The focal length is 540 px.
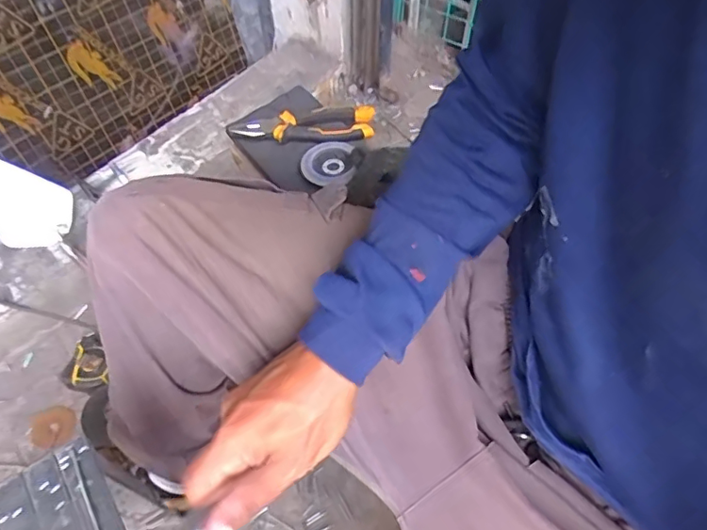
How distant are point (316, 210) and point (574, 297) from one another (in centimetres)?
22.2

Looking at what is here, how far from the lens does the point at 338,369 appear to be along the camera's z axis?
1.110 feet

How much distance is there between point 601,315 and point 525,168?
115 mm

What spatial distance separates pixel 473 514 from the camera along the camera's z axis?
1.150ft

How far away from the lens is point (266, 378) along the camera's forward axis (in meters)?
0.345

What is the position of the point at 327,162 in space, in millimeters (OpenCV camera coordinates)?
(-35, -137, 713)

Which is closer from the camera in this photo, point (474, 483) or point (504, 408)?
point (474, 483)

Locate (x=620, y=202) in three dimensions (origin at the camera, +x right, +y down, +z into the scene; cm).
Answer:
(13.4, -3.1, 26.9)

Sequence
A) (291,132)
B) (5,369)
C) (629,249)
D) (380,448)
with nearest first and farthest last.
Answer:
(629,249), (380,448), (291,132), (5,369)

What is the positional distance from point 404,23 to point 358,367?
1.088 metres

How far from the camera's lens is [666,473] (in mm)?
293

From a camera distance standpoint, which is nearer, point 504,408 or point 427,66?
point 504,408

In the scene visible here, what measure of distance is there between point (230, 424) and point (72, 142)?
0.873m

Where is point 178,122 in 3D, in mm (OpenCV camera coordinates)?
(-345, -281, 1059)

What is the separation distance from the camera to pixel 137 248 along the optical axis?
44.2 cm

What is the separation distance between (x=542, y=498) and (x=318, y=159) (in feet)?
1.621

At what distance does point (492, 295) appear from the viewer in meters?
0.431

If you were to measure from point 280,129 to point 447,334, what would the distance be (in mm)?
427

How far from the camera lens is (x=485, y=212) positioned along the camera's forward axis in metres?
0.370

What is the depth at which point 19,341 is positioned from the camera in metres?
0.856

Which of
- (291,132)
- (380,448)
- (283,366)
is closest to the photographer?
(283,366)

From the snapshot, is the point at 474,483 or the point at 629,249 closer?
the point at 629,249

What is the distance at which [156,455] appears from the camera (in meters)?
0.621
